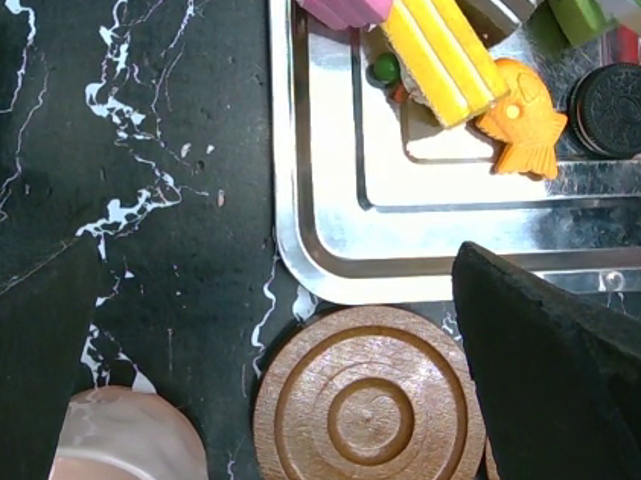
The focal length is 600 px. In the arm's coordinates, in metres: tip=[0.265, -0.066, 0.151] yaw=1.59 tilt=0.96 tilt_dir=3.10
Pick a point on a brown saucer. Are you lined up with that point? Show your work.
Brown saucer: at (370, 435)
Where the gripper would land if lowered vertically: (255, 243)
Error right in the picture ≈ 0.053 m
Error up in the picture ≈ -0.089 m
Picture right, in the arm's axes = (cos(yaw), sin(yaw)) = (cos(1.59), sin(1.59)) = (-0.019, 1.000)
Picture up, in the arm's axes = (-sin(yaw), cos(yaw)) = (-1.000, -0.019)
Move = error right · picture right + error up · picture up = 0.053 · (-0.019, 1.000) + (-0.089) · (-1.000, -0.019) = (0.088, 0.055) m
New position = tip + move = (0.265, -0.066) + (0.088, 0.055) = (0.353, -0.011) m
Distance to move = √(0.088² + 0.055²) = 0.104 m
Lined up (within 0.02 m)? 0.104 ≥ 0.02, so no
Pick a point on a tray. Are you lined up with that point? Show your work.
Tray: at (384, 191)
Where the gripper would land if lowered vertically: (255, 243)
Error right in the picture ≈ 0.062 m
Error up in the picture ≈ 0.025 m
Picture right, in the arm's axes = (cos(yaw), sin(yaw)) = (cos(1.59), sin(1.59)) = (-0.019, 1.000)
Picture up, in the arm's axes = (-sin(yaw), cos(yaw)) = (-1.000, -0.019)
Move = error right · picture right + error up · picture up = 0.062 · (-0.019, 1.000) + 0.025 · (-1.000, -0.019) = (-0.026, 0.062) m
New position = tip + move = (0.265, -0.066) + (-0.026, 0.062) = (0.239, -0.004) m
Distance to move = √((-0.026)² + 0.062²) = 0.067 m
Lined up (within 0.02 m)? 0.067 ≥ 0.02, so no
